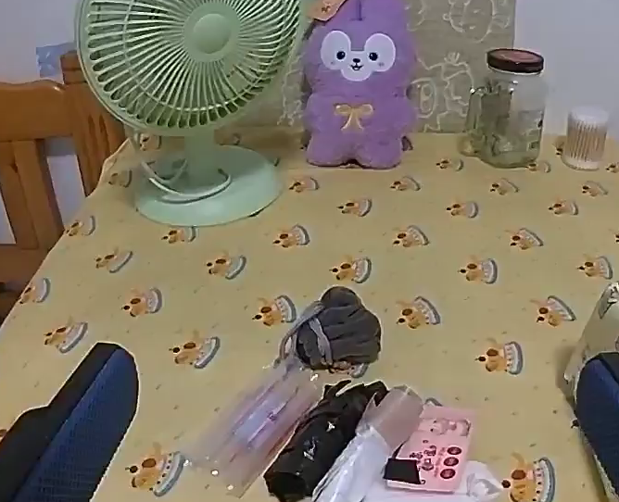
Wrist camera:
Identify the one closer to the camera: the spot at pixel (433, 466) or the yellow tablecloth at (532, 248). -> The spot at pixel (433, 466).
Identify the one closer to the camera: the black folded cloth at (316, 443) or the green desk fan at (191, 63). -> The black folded cloth.
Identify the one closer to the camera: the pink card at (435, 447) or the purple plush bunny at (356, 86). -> The pink card.
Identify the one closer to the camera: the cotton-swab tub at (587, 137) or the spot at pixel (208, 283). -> The spot at pixel (208, 283).
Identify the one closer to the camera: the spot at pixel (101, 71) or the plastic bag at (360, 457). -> The plastic bag at (360, 457).
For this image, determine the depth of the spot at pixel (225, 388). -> ~15.9 inches.
